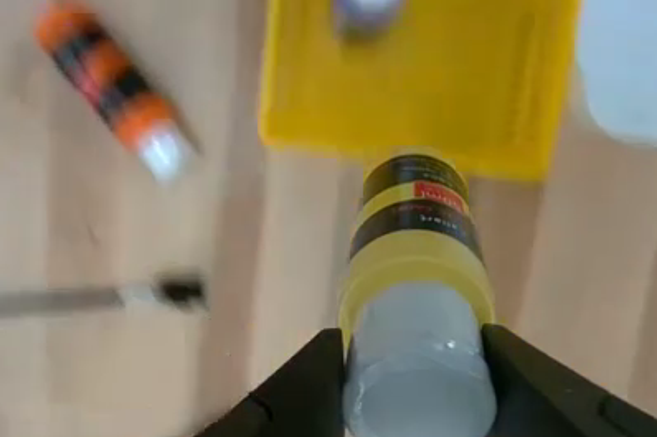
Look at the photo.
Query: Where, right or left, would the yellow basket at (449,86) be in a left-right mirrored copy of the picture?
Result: Left
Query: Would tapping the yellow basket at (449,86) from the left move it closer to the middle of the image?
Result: No
